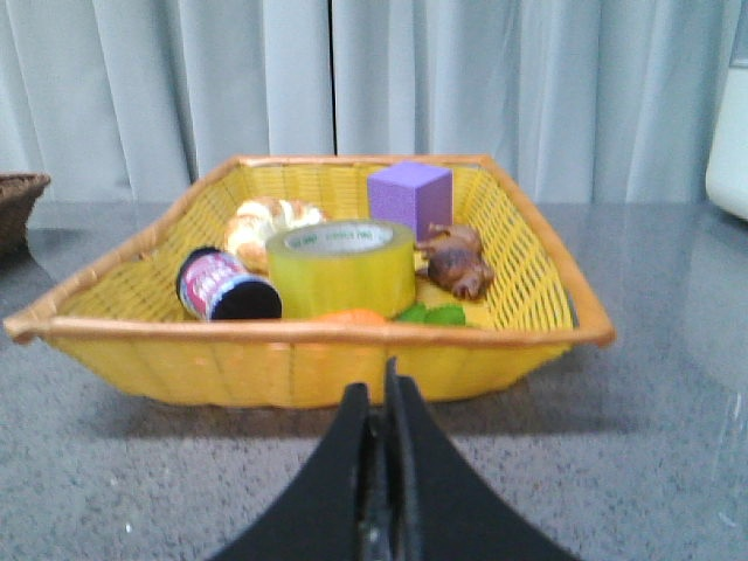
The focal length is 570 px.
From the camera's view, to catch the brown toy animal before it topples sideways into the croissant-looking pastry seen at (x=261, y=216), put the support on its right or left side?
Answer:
left
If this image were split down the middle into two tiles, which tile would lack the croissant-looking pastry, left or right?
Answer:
right
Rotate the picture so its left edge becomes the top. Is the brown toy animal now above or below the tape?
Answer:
below
